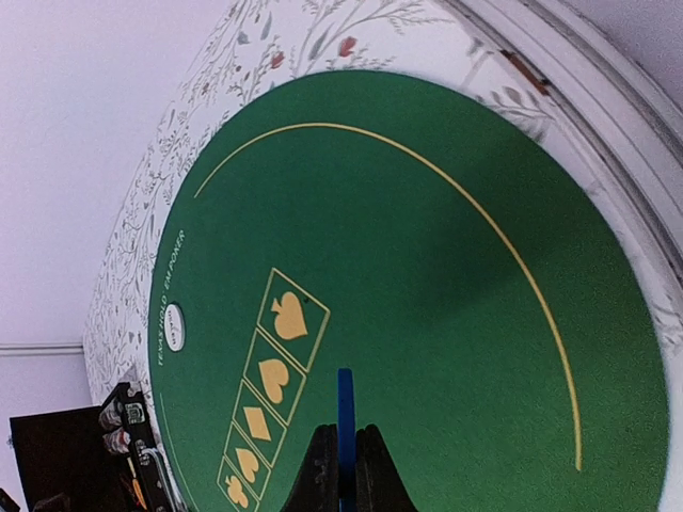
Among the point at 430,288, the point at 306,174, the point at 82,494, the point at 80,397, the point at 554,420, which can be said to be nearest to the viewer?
the point at 554,420

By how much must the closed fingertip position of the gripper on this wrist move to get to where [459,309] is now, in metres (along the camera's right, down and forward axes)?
(0.047, -0.029, 0.052)

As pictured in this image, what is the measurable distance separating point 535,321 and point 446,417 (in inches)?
2.28

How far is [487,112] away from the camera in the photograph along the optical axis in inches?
5.52

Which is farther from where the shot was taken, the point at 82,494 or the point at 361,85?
the point at 82,494

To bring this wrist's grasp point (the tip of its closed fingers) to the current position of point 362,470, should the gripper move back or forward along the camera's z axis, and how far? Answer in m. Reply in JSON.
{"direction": "back", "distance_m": 0.021}

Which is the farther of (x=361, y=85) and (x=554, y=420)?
(x=361, y=85)

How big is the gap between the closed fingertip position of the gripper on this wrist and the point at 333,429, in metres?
0.009

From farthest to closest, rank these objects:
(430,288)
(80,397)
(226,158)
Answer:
(80,397)
(226,158)
(430,288)

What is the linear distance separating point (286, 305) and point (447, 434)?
0.121 m

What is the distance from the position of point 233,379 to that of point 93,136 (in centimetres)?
37.8

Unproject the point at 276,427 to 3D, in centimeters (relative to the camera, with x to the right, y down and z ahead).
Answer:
(-4.4, 11.5, 22.1)

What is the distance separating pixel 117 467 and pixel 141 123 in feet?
1.819

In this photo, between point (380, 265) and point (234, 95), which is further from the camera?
point (234, 95)

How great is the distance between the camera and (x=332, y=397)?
0.190 metres

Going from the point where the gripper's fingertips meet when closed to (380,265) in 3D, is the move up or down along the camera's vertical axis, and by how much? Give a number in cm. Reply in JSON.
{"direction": "up", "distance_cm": 4.7}

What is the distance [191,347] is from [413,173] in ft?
0.842

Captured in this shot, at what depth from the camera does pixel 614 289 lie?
0.104m

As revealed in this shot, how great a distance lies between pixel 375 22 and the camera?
0.607ft

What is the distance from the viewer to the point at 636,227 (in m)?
0.100

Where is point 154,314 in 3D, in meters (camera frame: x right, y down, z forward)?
(-0.220, 0.070, 0.380)

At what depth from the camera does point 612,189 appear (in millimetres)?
107

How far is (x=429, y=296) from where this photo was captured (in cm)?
15.6

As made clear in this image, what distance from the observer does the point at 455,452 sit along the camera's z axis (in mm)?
140

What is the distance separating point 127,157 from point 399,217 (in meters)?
0.455

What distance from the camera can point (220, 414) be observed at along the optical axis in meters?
0.272

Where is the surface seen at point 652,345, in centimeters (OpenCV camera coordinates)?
(10.8, 3.2, 9.3)
